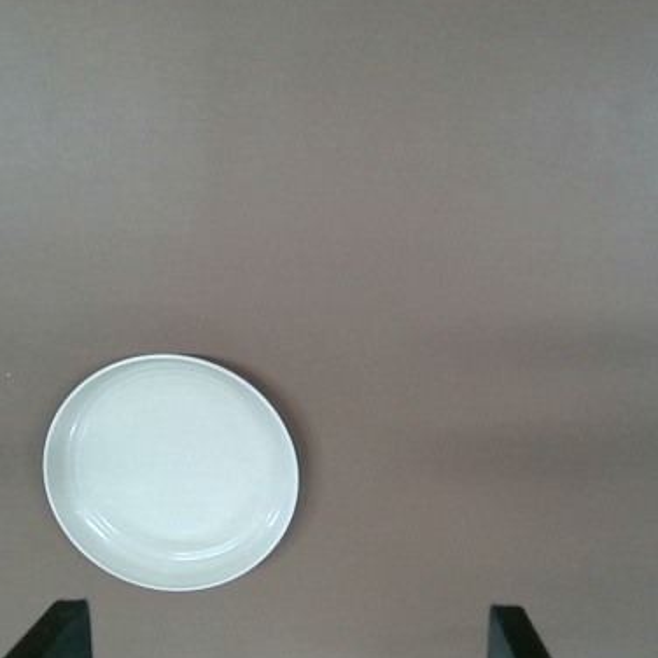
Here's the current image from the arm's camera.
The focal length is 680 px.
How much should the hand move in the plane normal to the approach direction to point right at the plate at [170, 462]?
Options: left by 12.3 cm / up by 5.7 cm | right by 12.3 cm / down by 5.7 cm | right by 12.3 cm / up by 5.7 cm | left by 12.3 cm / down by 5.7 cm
left by 12.3 cm / down by 5.7 cm
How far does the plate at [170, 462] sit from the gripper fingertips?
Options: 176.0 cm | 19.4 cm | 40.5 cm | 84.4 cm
40.5 cm
